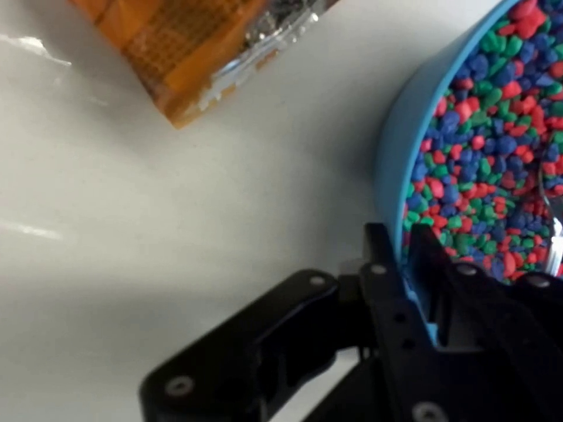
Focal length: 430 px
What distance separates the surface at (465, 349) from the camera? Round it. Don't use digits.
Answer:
ten centimetres
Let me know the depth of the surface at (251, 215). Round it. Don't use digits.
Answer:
twenty centimetres
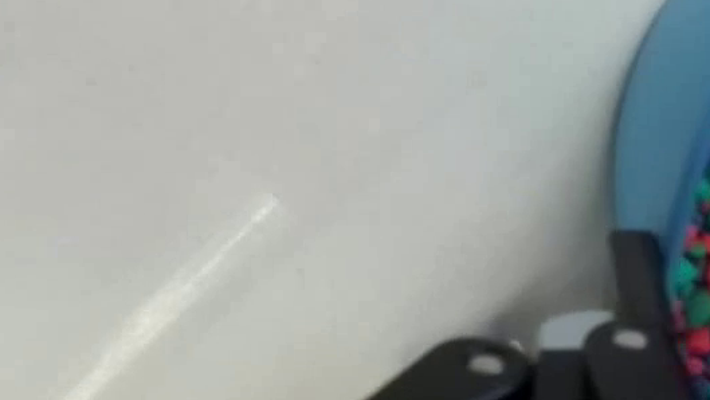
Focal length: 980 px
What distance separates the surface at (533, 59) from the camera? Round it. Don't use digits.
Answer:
twenty-one centimetres
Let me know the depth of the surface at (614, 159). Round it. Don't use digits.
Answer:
twenty-two centimetres
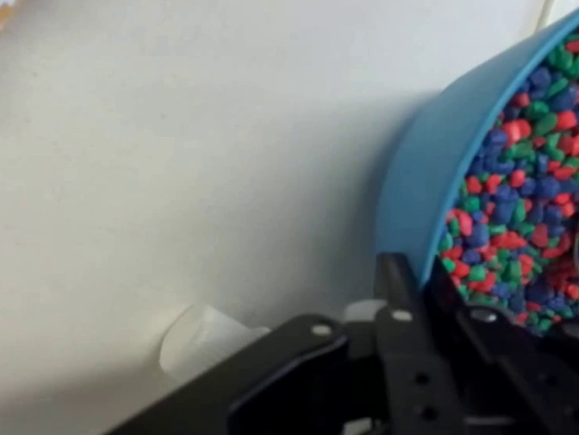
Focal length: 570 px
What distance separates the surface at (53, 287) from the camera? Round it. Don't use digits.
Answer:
eighteen centimetres
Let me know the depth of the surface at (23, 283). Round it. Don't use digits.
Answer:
eighteen centimetres
